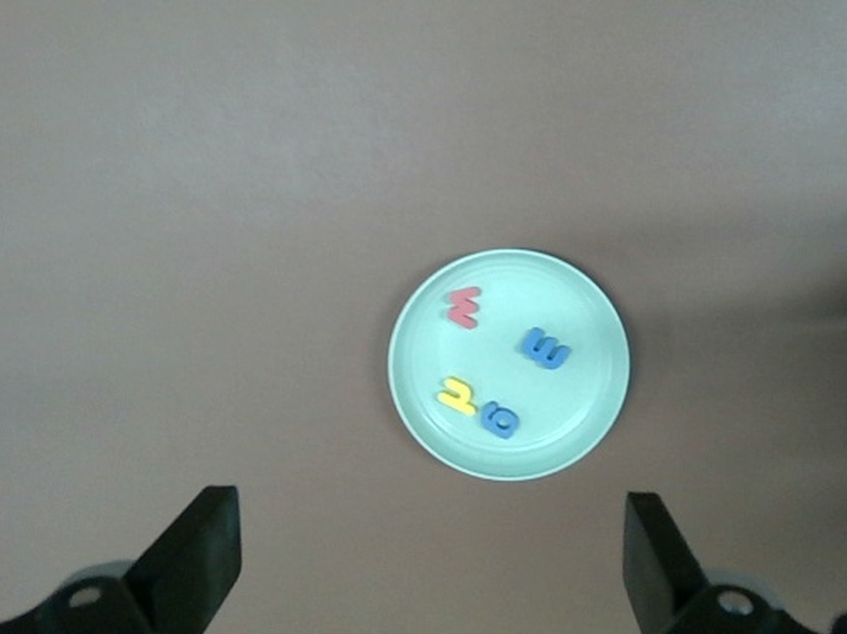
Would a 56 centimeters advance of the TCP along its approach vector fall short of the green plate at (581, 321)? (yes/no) no
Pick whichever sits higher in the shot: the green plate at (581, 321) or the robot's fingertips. In the shot, the green plate at (581, 321) appears higher than the robot's fingertips.
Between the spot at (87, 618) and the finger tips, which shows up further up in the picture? In the picture, the finger tips appear further up.
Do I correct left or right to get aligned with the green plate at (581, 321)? Aligning the TCP with the green plate at (581, 321) requires a shift to the right.
